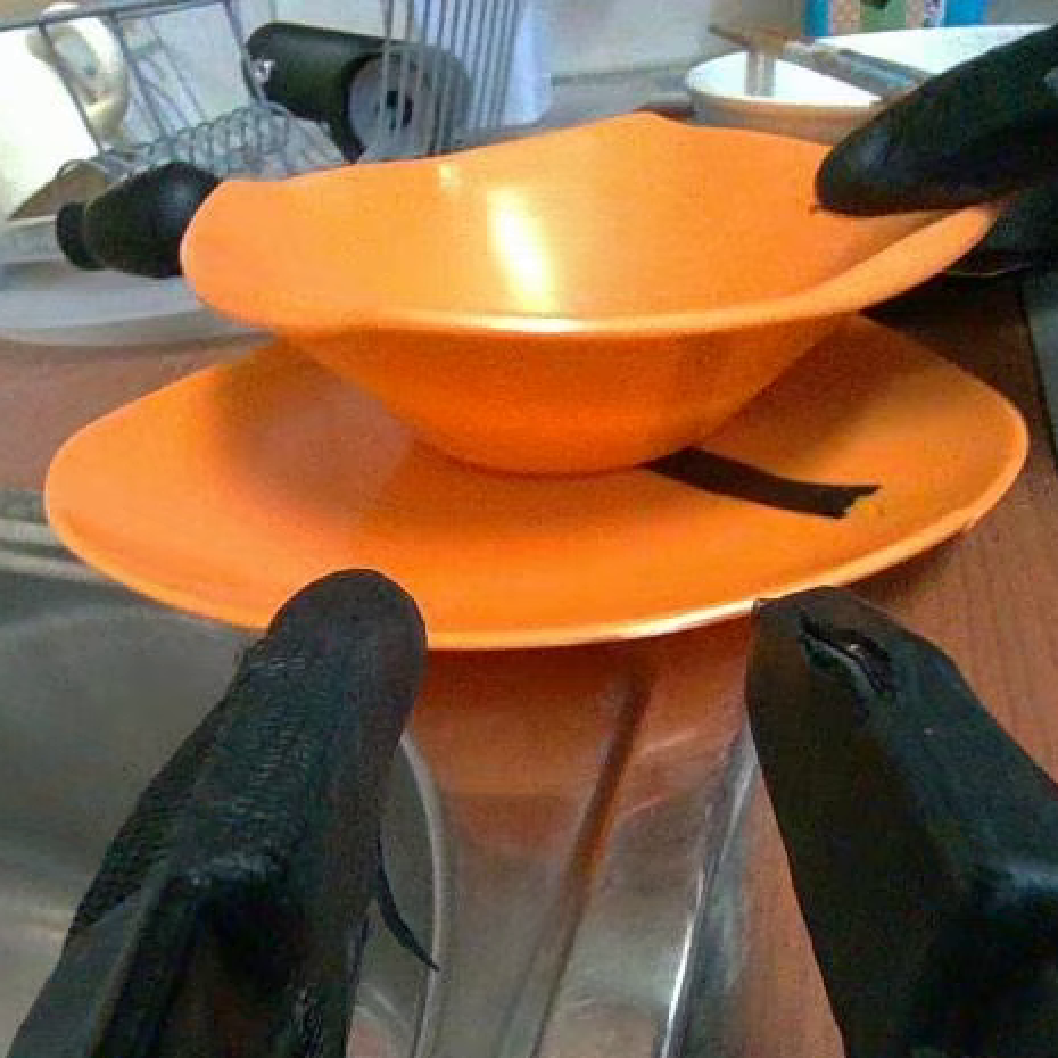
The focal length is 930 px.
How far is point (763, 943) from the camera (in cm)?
13.4
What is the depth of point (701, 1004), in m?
0.12
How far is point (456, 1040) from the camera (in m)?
0.13
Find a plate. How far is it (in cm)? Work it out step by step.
Location: (533, 524)
Endpoints: (45, 512), (1020, 470)
Span in the image = sqrt((1020 - 45)^2 + (512 - 470)^2) = 976 px
Physical span ≈ 20.0 cm
Distance from the camera = focal length * physical span / span in the image = 930 * 20.0 / 976 = 19.1 cm
